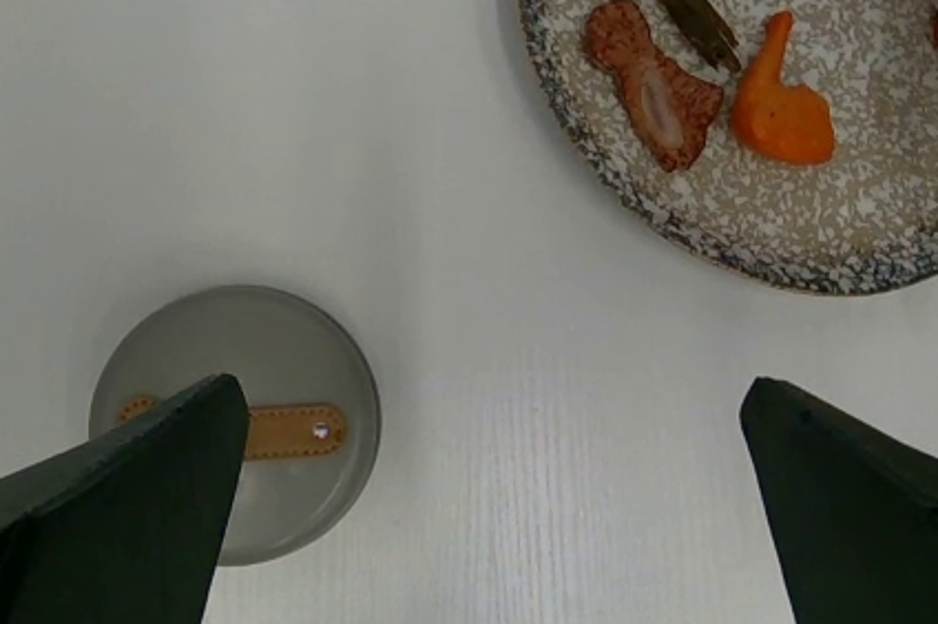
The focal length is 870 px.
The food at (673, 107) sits 256 millimeters from the gripper's fingertips.
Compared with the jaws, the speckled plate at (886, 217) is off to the right.
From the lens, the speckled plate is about 396 millimeters away.
